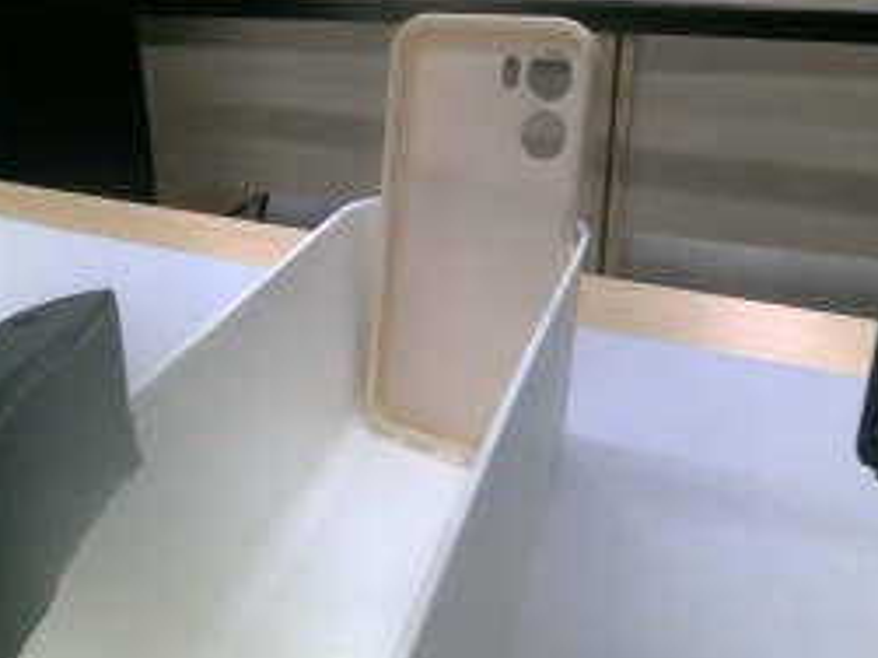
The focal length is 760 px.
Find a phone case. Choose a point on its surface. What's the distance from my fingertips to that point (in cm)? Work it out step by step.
Where the fingertips would meet: pixel (481, 308), depth ≈ 11.2 cm
Phone case: pixel (491, 71), depth ≈ 27.7 cm
Ahead = object depth - fingertip depth = 27.7 - 11.2 = 16.5 cm
Right of the fingertips ≈ 1.7 cm
Down from the fingertips ≈ -7.7 cm
Straight-line distance = √(ahead² + right² + down²) = √(16.5² + 1.7² + (-7.7)²) = 18.3 cm
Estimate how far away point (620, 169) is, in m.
1.490
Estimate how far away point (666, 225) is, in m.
1.510
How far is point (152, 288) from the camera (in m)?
0.450
